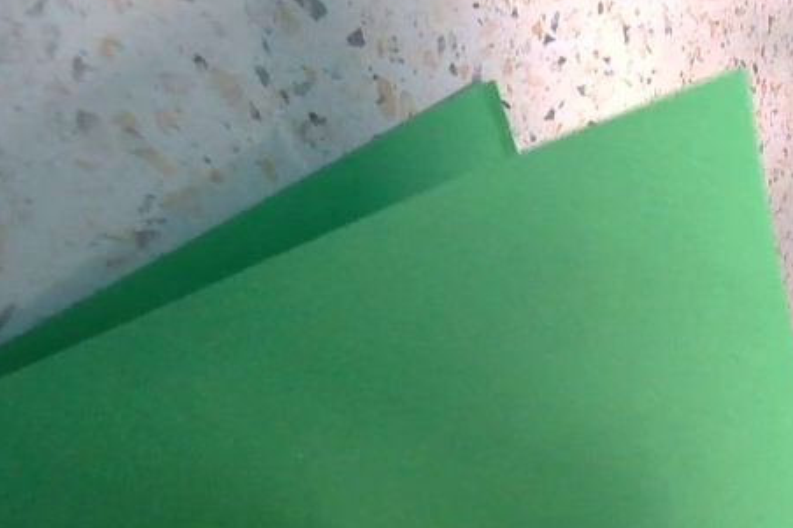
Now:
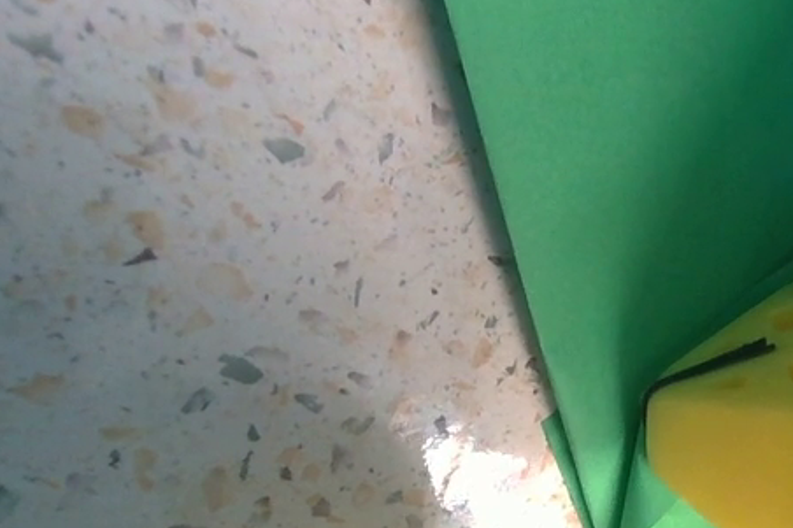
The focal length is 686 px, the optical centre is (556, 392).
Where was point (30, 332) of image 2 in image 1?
out of view
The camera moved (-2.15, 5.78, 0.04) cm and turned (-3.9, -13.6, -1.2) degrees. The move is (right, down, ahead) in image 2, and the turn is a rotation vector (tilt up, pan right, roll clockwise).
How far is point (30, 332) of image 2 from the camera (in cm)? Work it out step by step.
Match in image 1: out of view, so can't triangulate
Depth by eye ≈ 6.8 cm
